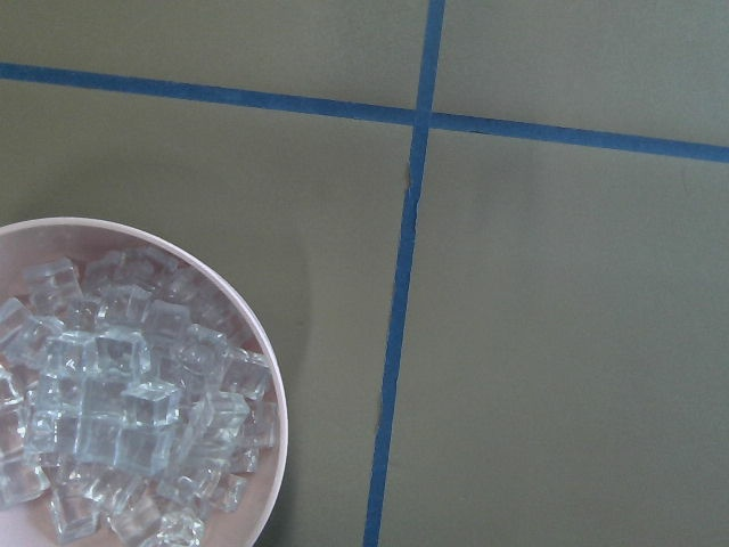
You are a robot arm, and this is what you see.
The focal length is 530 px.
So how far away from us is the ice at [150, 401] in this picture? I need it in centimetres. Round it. ~28cm.
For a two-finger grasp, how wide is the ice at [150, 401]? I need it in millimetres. ~30mm.
